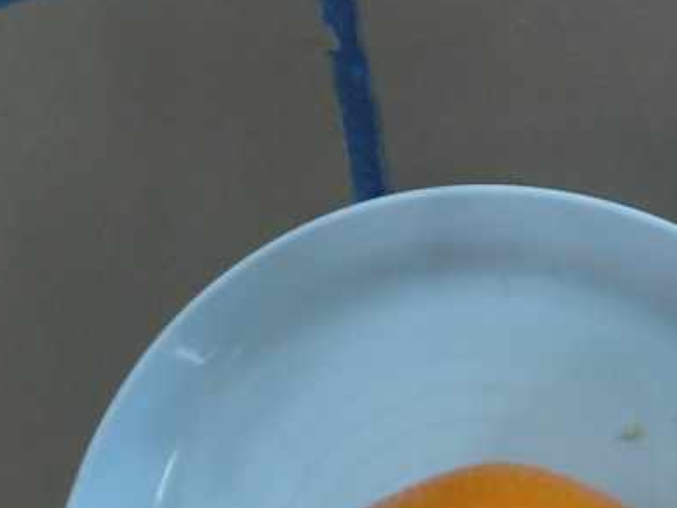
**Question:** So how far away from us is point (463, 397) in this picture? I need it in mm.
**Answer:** Point (463, 397) sits about 178 millimetres away.

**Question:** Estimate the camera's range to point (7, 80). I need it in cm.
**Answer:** It's about 23.7 centimetres away.

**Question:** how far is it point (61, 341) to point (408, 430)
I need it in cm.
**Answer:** Around 9.8 centimetres.

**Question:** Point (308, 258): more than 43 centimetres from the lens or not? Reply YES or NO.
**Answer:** NO.

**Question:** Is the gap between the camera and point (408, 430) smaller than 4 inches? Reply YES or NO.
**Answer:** NO.

